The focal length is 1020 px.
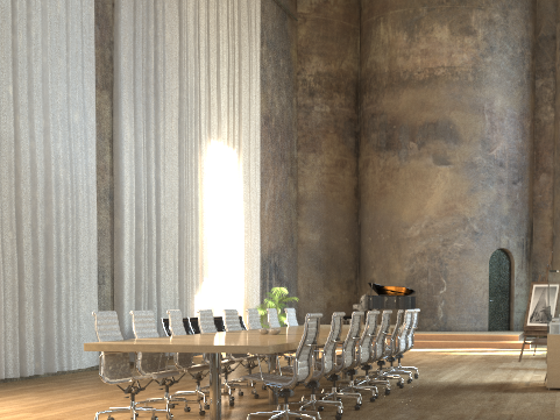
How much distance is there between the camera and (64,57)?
15.9 m

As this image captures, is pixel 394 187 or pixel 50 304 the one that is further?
pixel 394 187

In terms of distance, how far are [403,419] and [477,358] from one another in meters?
10.8

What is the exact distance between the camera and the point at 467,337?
24945 millimetres

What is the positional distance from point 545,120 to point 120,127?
15119mm

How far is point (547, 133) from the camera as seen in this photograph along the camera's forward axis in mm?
28919

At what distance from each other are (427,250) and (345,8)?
742cm

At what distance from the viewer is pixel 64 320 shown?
15.5 meters

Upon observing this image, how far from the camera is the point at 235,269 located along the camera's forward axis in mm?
23082

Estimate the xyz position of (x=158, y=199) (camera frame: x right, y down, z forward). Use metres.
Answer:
(-2.14, -0.15, 19.02)

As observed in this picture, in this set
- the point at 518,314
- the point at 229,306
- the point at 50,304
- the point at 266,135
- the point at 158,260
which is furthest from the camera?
the point at 518,314

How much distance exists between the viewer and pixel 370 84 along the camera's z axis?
29.4 meters

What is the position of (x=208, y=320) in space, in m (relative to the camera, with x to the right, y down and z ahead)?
(-0.82, 1.28, 11.95)

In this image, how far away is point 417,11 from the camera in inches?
1114

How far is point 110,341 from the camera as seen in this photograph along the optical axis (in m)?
9.12

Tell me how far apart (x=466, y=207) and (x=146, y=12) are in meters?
11.7

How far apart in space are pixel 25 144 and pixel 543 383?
307 inches

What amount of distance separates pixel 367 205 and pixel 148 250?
38.5 ft

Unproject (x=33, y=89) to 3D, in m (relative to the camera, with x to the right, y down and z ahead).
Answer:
(-3.34, -1.60, 14.99)

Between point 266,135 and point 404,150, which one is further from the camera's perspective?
point 404,150

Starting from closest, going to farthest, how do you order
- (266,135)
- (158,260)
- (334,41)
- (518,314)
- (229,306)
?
(158,260) < (229,306) < (266,135) < (518,314) < (334,41)

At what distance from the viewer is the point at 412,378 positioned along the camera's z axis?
14.7 metres

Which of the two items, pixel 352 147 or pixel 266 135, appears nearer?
pixel 266 135
